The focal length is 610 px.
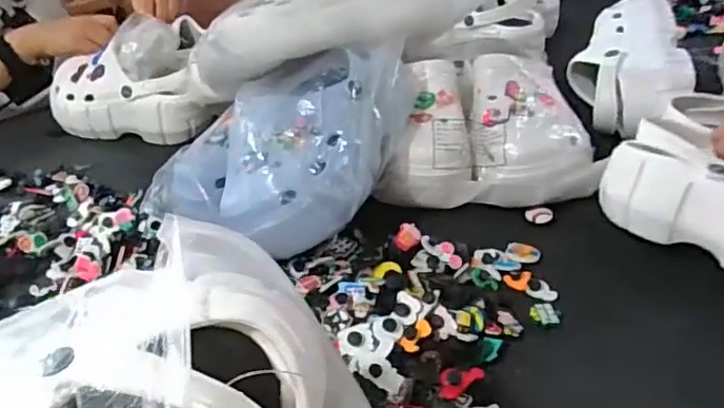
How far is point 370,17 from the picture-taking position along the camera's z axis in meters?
0.68

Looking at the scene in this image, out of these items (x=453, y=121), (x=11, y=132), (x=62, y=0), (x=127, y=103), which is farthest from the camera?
(x=62, y=0)

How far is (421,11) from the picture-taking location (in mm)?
691

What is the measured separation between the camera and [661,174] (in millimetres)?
544

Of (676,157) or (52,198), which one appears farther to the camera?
(52,198)

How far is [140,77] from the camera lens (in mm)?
775

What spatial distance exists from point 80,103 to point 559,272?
0.65 metres

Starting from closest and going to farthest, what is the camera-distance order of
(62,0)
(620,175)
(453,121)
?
1. (620,175)
2. (453,121)
3. (62,0)

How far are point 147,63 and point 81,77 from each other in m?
0.12

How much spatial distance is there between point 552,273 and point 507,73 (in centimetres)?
22.6

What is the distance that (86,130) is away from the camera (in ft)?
2.71

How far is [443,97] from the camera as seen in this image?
0.67 meters

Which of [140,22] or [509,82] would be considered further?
[140,22]

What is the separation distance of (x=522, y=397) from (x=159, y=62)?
59.6 cm

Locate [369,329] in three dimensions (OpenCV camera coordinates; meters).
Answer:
(0.006, 0.102, 0.491)

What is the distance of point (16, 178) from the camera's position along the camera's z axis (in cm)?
74.7

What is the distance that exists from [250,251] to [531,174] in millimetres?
396

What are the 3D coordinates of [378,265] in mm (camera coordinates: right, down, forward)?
(14, 56, 557)

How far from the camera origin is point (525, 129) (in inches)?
24.47

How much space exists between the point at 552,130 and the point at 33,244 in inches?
21.46

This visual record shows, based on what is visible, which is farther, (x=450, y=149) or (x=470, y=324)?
(x=450, y=149)

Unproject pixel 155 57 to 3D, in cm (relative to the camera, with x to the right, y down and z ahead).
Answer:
(-26.9, -19.0, 77.4)

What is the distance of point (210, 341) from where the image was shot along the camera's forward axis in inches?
9.81
